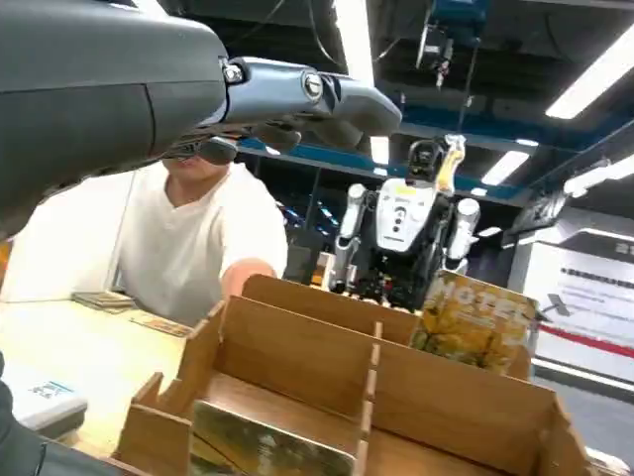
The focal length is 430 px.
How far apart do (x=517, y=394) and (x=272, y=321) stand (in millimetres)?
143

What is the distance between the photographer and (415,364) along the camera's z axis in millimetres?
252

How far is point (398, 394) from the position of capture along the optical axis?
255 mm

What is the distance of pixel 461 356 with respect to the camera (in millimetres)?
250

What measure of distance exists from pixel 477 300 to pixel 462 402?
59mm

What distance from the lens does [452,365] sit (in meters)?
0.248

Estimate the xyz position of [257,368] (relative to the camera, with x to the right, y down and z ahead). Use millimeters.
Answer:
(-39, 84, 272)

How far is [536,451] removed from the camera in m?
0.243

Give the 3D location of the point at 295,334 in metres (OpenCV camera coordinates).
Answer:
(-0.014, 0.060, 0.265)

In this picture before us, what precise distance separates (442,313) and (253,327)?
0.374ft

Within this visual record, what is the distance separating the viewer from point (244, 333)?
0.273 m

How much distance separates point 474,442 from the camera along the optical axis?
24.9 centimetres

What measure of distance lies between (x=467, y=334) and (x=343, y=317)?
3.06 inches

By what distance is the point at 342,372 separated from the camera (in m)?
0.261

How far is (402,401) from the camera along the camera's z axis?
10.06 inches

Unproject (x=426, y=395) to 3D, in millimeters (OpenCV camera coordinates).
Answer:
(62, 90, 252)
